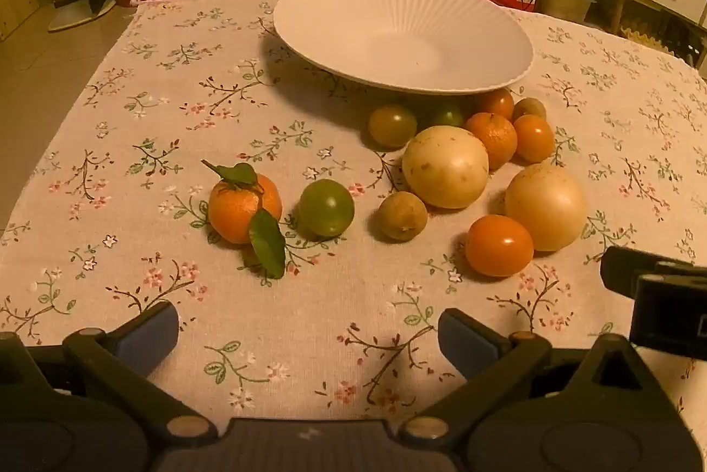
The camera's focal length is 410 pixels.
### If the large pale yellow fruit seen at x=446, y=171 were turned to face toward the green round fruit seen at x=325, y=208, which way would it face in the image, right or left?
(A) right
(B) left
(B)

### If you numbered the large pale yellow fruit seen at x=446, y=171 and the green round fruit seen at x=325, y=208 from left to right, which would get number 1: the large pale yellow fruit seen at x=446, y=171 or the green round fruit seen at x=325, y=208?
(A) the green round fruit
(B) the large pale yellow fruit
(A)

